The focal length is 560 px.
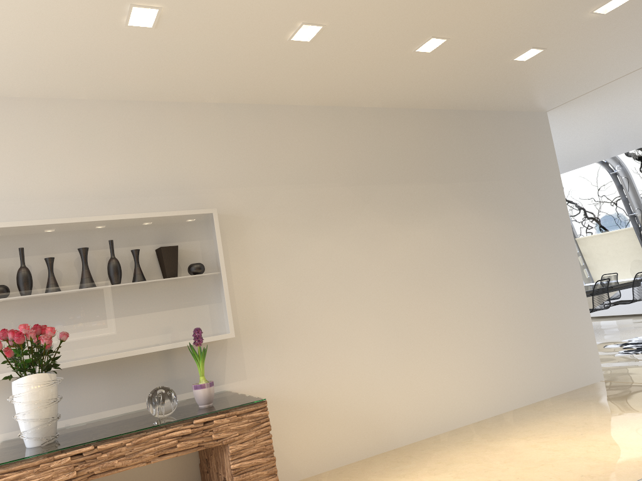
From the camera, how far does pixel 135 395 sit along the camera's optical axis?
12.0 feet

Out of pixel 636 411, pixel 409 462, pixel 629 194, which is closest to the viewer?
pixel 409 462

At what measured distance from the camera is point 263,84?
410 centimetres

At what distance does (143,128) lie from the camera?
13.1ft

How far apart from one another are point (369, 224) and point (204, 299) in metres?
1.63

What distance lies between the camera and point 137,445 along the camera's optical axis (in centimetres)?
291

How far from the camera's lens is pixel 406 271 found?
15.9ft

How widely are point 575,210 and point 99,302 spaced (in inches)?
426

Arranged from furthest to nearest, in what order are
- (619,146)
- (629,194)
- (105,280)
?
(629,194) → (619,146) → (105,280)

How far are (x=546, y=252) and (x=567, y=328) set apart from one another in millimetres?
797

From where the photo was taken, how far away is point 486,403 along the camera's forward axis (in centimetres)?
499

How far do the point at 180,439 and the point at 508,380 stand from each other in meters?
3.30

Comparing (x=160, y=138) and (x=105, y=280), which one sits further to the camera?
(x=160, y=138)

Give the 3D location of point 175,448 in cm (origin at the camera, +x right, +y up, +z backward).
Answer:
(-79, -112, -300)

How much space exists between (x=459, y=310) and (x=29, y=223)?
352 centimetres

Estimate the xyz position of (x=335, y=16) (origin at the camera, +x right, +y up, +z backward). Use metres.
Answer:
(0.09, 1.32, -3.28)

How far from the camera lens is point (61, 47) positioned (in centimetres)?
313

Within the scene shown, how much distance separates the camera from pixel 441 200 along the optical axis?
16.9 ft

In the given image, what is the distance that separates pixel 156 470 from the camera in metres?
3.65

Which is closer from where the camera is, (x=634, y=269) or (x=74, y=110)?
(x=74, y=110)

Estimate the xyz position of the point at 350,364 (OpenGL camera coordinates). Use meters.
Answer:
(0.23, -0.99, -4.43)

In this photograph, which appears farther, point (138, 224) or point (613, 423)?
point (613, 423)

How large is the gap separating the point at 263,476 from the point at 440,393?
2.10m
